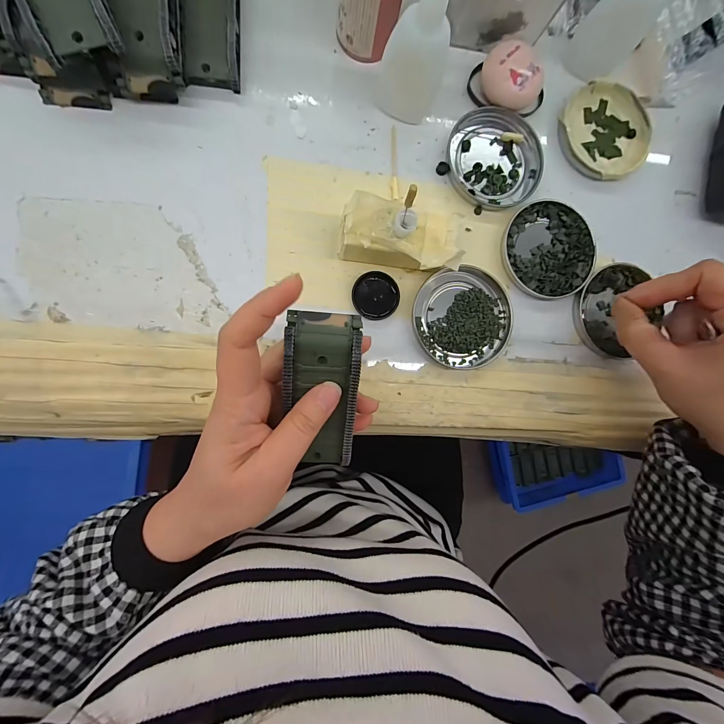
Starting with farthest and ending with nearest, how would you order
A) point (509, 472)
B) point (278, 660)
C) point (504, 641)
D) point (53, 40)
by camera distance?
1. point (509, 472)
2. point (53, 40)
3. point (504, 641)
4. point (278, 660)

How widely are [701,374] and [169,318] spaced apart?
0.35m

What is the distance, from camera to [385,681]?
0.15m

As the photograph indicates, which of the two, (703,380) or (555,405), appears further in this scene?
(555,405)

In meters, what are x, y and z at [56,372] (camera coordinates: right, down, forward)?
(-0.201, 0.007, 0.221)

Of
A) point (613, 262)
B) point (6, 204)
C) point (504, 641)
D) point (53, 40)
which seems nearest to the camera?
point (504, 641)

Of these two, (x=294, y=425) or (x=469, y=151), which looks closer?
(x=294, y=425)

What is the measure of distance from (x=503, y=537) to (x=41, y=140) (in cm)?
123.9

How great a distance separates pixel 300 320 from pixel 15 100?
0.843ft

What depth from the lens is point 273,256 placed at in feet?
0.82

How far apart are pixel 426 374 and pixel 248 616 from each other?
185 mm

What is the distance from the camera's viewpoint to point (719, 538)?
200mm

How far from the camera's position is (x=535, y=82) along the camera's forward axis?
0.851 ft

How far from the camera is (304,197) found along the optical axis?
255 millimetres

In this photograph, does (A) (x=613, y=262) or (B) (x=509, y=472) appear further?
(B) (x=509, y=472)

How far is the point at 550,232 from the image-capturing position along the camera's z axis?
28.2 centimetres

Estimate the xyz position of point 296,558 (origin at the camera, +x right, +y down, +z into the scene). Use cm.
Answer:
(-3.8, 11.5, 19.5)

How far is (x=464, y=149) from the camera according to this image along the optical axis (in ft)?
0.89

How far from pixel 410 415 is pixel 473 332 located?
0.265ft

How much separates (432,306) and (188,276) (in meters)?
0.18

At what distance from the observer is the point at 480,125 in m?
0.28

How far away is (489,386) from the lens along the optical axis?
269mm

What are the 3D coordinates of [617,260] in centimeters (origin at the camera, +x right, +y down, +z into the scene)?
(22.1, -8.8, 28.9)
